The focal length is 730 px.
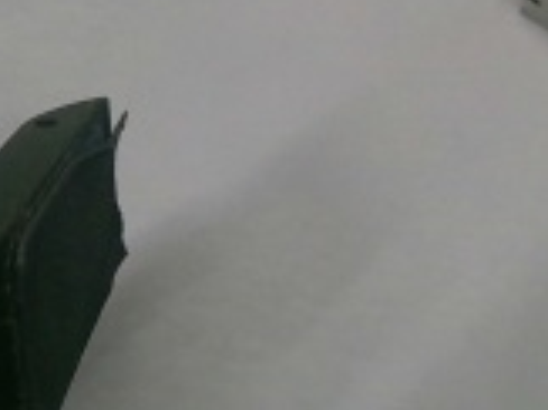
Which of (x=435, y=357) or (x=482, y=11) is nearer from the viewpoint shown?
(x=435, y=357)

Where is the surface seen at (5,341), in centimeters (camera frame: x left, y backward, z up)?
(2.4, -6.5, -1.2)

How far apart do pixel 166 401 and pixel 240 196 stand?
39 millimetres

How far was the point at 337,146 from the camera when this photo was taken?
14.8cm

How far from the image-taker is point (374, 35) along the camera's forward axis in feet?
0.541

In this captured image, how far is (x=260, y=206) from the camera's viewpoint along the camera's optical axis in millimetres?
137

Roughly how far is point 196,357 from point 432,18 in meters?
0.101

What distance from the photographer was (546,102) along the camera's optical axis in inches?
6.77

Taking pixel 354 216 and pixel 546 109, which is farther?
pixel 546 109

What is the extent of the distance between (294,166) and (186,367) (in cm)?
4.5

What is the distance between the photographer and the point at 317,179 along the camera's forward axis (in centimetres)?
14.3

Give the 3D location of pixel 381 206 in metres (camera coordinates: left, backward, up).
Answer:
(-0.021, -0.145, 0.000)

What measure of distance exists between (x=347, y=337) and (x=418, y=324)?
0.048 feet

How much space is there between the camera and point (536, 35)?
0.595 feet

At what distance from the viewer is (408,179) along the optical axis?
15.0 cm

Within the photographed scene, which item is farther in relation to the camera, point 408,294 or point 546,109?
point 546,109

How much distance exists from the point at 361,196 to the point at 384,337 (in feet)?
0.092

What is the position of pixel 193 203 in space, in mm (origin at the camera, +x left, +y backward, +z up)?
(15, -133, 1)

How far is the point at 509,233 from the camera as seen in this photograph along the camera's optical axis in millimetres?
152

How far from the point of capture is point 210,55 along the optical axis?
148mm

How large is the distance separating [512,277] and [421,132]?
3.5 centimetres
